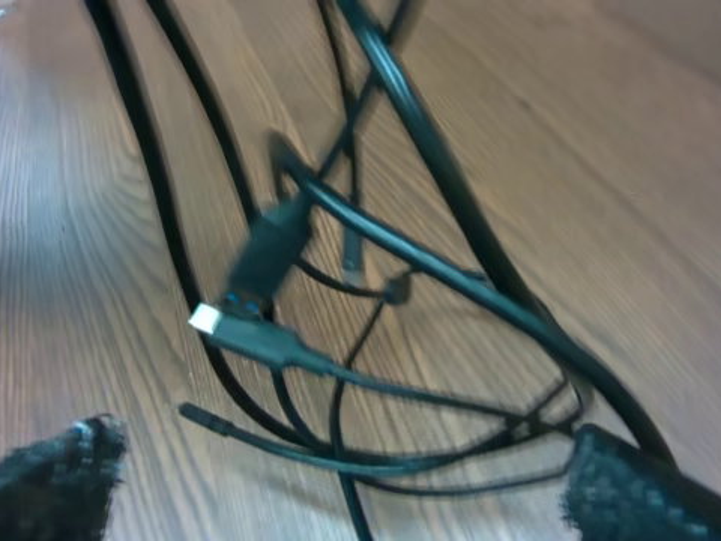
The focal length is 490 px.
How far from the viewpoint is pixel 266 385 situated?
34.8cm

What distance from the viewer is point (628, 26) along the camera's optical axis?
52.9cm

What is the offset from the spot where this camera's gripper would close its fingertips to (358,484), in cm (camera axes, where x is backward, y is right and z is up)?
(-21.0, 0.1, -10.0)

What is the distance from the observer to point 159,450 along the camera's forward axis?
13.04 inches

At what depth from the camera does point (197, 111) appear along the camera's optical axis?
53.4cm

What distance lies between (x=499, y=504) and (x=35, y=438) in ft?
1.065

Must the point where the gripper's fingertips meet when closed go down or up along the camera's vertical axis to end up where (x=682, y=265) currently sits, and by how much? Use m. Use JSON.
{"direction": "up", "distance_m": 0.038}

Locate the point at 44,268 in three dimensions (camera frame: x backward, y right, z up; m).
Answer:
(-0.436, -0.289, 0.002)

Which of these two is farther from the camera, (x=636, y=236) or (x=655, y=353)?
(x=636, y=236)

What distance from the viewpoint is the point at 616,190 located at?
408 millimetres

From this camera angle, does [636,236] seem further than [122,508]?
Yes

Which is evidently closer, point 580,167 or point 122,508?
point 122,508

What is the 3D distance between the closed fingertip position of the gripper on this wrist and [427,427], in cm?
23.9

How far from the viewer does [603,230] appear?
38.8cm

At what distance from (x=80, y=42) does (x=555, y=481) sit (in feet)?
2.482

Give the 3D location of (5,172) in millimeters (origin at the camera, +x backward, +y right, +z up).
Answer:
(-520, -389, 108)

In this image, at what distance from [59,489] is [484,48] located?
0.569 m

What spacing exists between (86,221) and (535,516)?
0.449 m

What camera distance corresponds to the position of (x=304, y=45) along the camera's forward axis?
0.580 m

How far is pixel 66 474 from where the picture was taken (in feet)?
0.242

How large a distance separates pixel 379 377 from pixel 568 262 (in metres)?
0.171

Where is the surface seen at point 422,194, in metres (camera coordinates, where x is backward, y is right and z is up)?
(-0.429, 0.055, 0.067)

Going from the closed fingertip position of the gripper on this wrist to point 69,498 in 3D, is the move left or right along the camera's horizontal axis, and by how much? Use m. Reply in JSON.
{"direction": "left", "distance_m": 0.043}

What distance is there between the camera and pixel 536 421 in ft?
1.029

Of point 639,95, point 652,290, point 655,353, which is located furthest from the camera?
point 639,95

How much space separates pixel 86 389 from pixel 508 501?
1.011 ft

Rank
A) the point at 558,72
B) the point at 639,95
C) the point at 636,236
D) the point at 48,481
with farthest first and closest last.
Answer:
the point at 558,72, the point at 639,95, the point at 636,236, the point at 48,481
